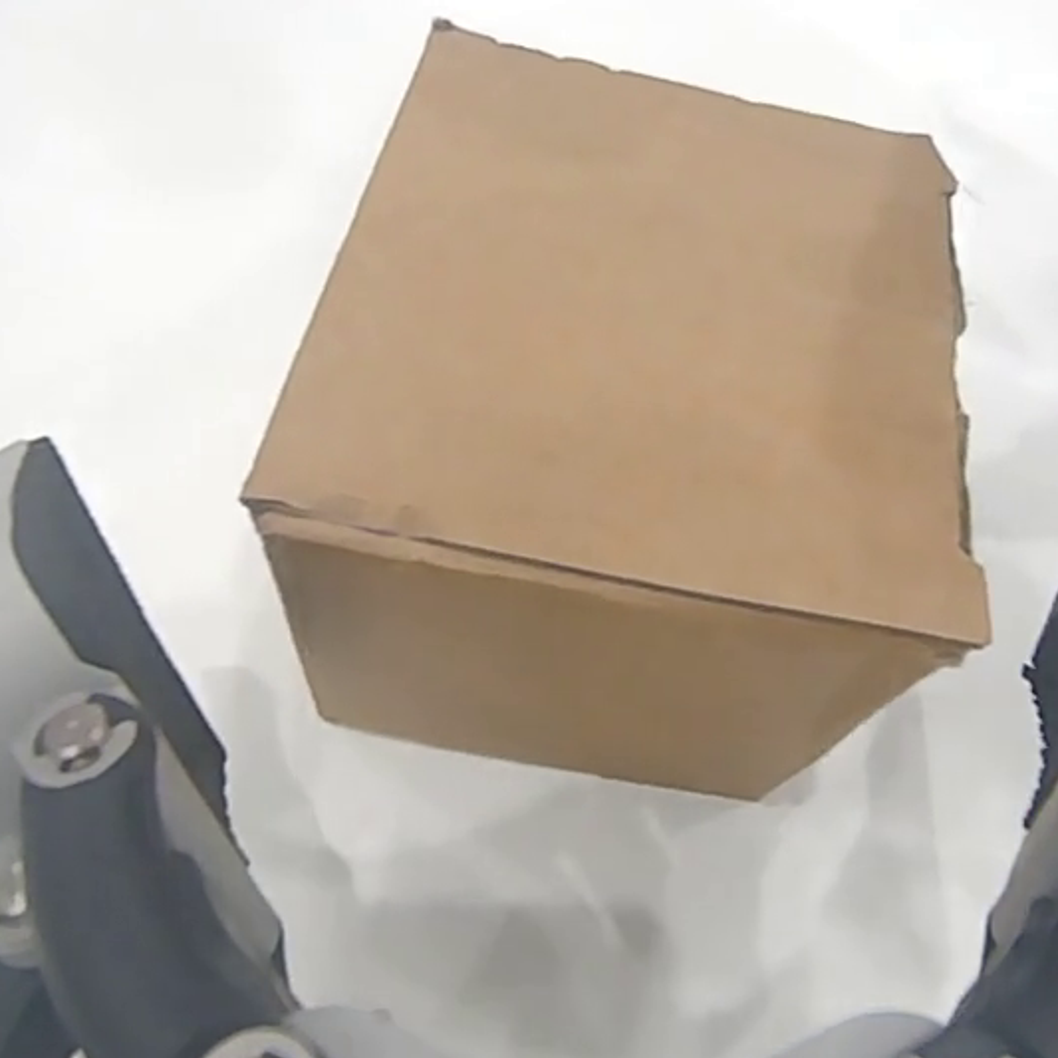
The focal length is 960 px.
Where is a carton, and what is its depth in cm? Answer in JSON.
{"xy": [618, 396], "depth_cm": 10.8}
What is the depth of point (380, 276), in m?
0.112
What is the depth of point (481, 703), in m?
0.139
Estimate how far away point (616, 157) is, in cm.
12.7
